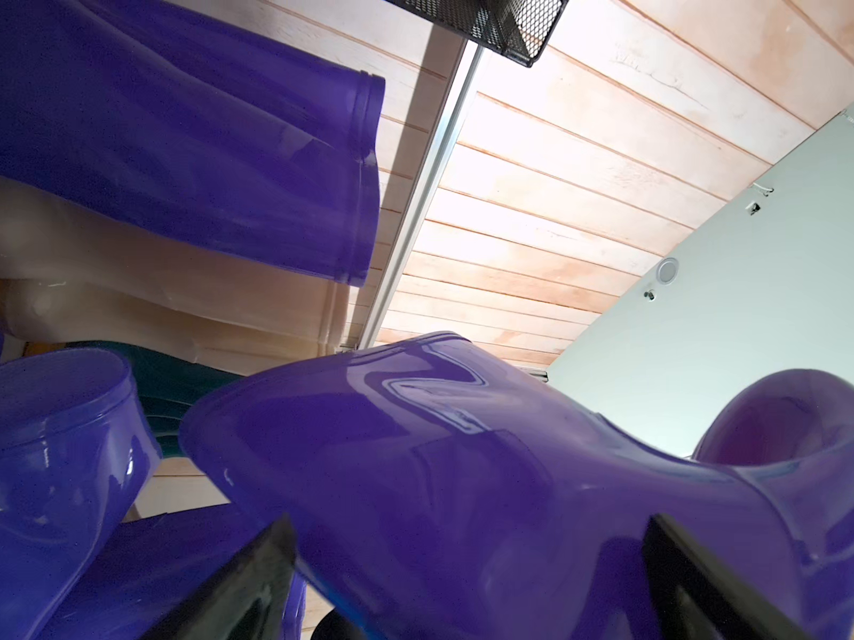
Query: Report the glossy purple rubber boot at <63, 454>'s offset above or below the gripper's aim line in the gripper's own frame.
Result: down by 33 mm
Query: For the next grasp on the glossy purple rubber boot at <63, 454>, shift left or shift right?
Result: left
